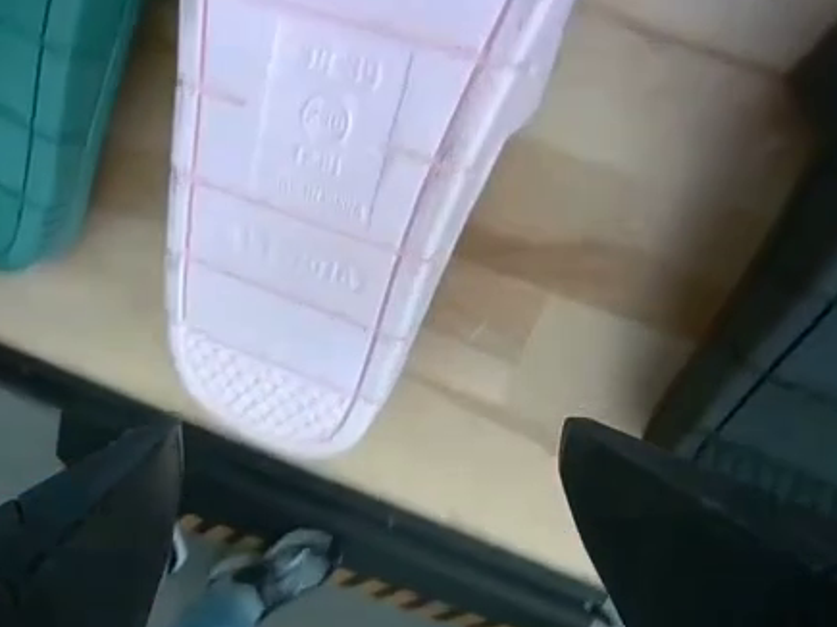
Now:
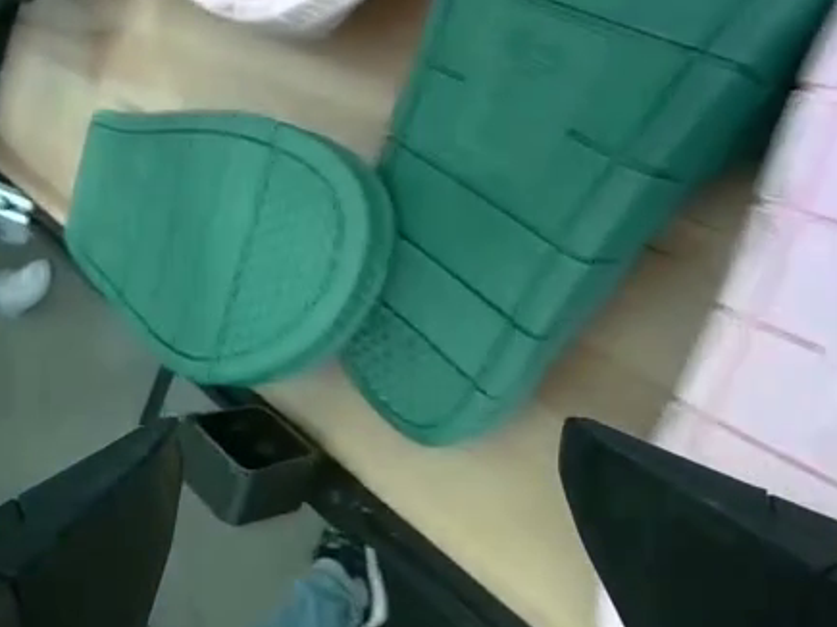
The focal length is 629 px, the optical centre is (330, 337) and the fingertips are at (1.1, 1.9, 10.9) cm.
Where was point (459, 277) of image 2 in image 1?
out of view
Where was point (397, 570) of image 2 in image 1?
[37, 400]
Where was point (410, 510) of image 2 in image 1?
[28, 342]
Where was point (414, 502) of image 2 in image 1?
[28, 333]
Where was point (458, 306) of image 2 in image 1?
out of view
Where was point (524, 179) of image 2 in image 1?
out of view
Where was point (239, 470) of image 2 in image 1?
out of view
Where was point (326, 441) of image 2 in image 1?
out of view
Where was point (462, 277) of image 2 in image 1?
out of view
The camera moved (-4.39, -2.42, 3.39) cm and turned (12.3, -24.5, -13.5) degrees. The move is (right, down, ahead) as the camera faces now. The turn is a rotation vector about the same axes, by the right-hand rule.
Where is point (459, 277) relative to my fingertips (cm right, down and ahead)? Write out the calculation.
In image 1: out of view, so can't triangulate
Estimated depth ≈ 19.5 cm
Right of the camera = (x - centre x) * depth / focal length = (459 - 330) * 19.5 / 629 = 4.0 cm
Down from the camera = (y - centre y) * depth / focal length = (277 - 337) * 19.5 / 629 = -1.9 cm
Offset = (right, down, depth) - fingertips = (4.0, -1.9, 19.5) - (1.1, 1.9, 10.9) = (2.9, -3.8, 8.6) cm
If I closed now, would that point be between the fingertips? no
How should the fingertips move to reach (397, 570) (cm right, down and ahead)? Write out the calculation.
In image 1: (37, 400)
Lens distortion: small
With the camera's turn undone = (37, 400) rotated by (-12.3, 24.5, 13.5) degrees = (297, 492)
Parallax in x = 297 - 397 = -100 px
Pixels from centre = 297 - 330 = -33 px
Depth = (focal length * move right - pixels from centre * move ahead) / parallax = (629 * (-4.39) - (-33) * 3.39) / (-100) = (-2761.31 - (-111.87)) / (-100) = -2649.44 / (-100) = 26.5 cm
Right of the camera = (x - centre x) * depth / focal length = (397 - 330) * 26.5 / 629 = 2.8 cm
Down from the camera = (y - centre y) * depth / focal length = (570 - 337) * 26.5 / 629 = 9.8 cm
Offset = (right, down, depth) - fingertips = (2.8, 9.8, 26.5) - (1.1, 1.9, 10.9) = (1.7, 7.9, 15.6) cm
If I closed now, would that point be between the fingertips? no
